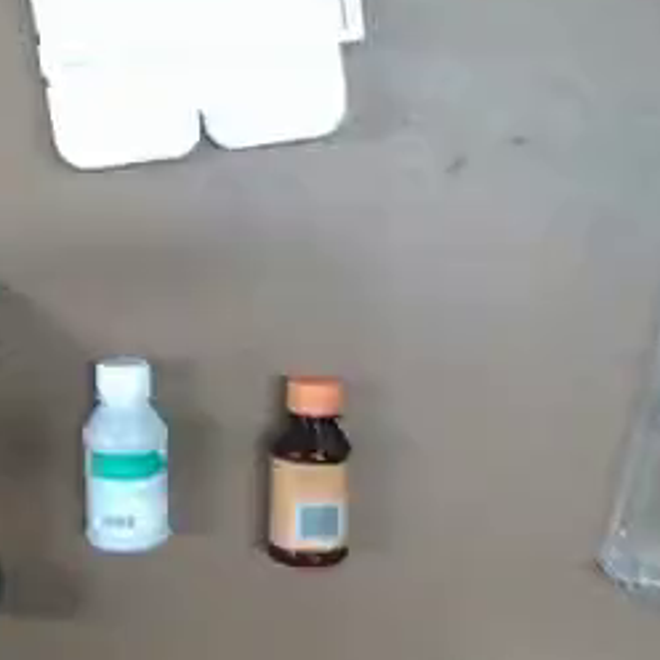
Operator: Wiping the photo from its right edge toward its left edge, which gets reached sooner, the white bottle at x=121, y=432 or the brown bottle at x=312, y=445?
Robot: The brown bottle
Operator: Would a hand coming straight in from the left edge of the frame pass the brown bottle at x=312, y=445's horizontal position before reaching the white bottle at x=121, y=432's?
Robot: No
